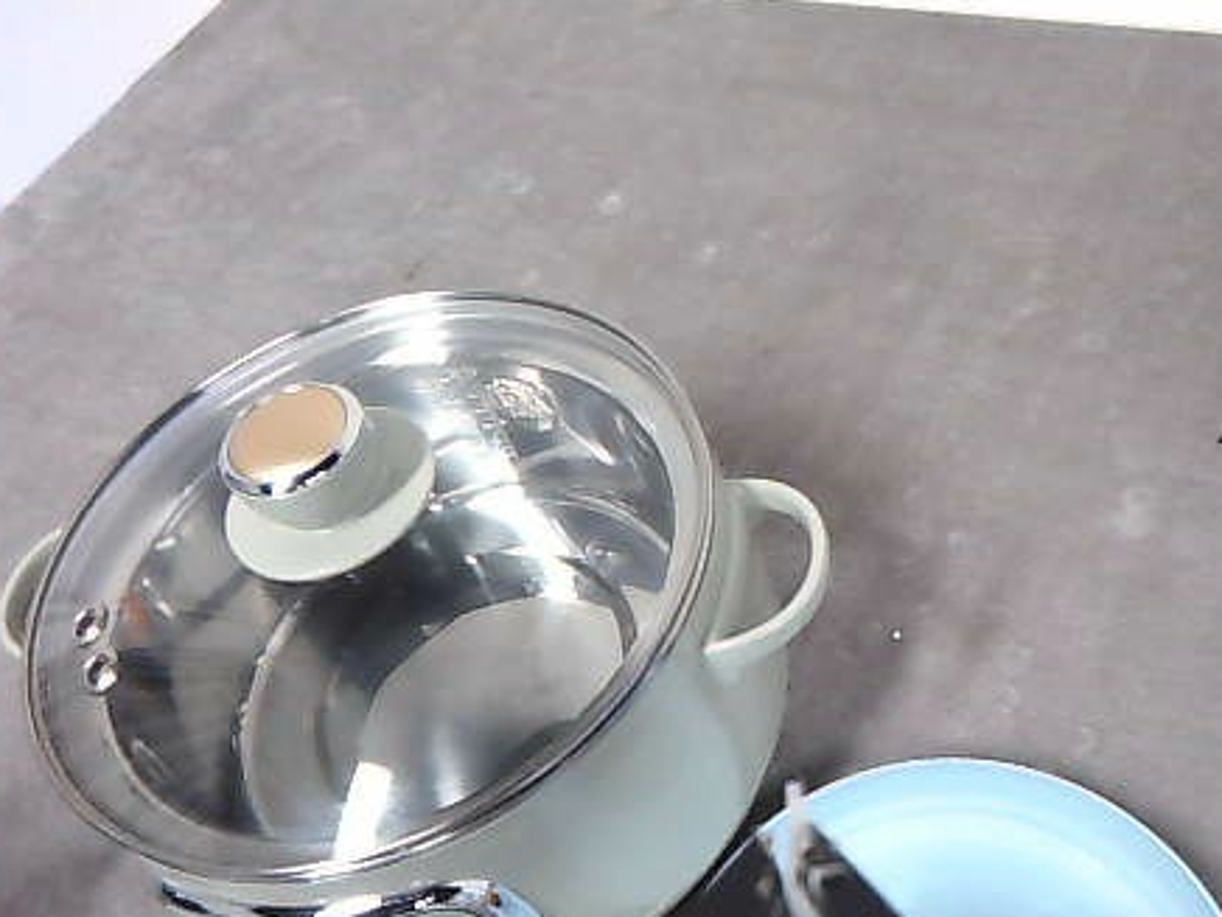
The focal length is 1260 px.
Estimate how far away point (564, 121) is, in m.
0.782
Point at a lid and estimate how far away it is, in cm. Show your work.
Position in the image: (404, 494)
Endpoints: (64, 787), (673, 381)
Size in the image = √((673 - 64)² + (787 - 381)²) = 732 px
Physical size ≈ 23.7 cm
Depth = focal length · physical size / size in the image = 1260 · 23.7 / 732 = 40.8 cm
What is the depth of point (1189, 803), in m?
0.470
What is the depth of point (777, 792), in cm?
50.4
